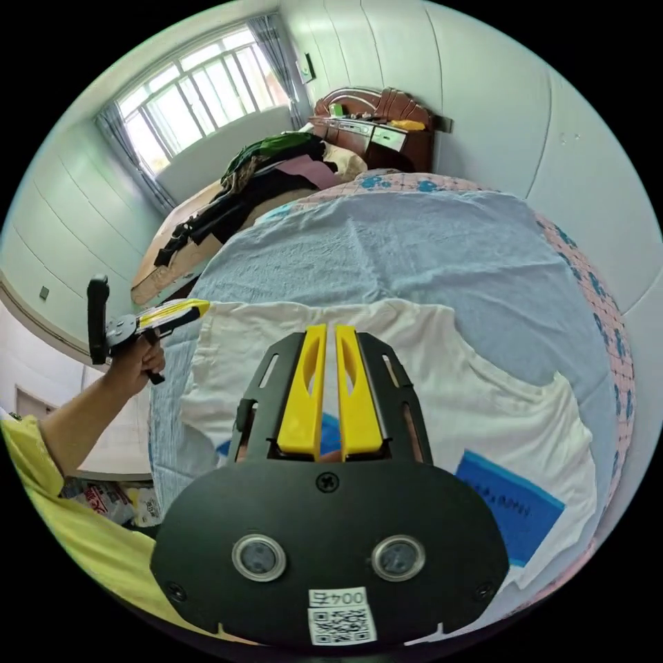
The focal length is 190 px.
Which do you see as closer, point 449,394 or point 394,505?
point 394,505

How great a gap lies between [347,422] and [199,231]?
1.502 metres

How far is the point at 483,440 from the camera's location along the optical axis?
0.177 metres

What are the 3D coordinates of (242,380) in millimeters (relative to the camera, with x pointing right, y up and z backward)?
(-134, -65, -273)

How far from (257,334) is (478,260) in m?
0.411

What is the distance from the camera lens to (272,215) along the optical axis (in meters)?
0.450

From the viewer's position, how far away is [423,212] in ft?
1.110

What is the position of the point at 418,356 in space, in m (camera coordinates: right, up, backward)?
(0.113, -0.023, -0.233)

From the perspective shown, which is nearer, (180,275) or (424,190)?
(424,190)

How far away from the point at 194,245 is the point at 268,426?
1.488 metres

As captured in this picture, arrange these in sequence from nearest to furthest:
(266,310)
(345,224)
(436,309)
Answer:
(436,309)
(266,310)
(345,224)

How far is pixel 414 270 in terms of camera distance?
11.42 inches

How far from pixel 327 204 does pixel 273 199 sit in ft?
2.843

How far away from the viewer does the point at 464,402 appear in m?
0.201

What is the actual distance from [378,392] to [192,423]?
1.096 ft

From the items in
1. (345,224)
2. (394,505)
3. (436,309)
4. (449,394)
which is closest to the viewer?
(394,505)

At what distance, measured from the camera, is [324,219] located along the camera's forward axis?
0.368 m

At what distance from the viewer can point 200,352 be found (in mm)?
317

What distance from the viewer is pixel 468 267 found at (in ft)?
0.895

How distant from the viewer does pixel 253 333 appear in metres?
0.301

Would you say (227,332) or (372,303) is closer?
(372,303)

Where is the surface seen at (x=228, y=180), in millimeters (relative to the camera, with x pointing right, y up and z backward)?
(-670, 1035, -913)

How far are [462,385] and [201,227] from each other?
1.571m
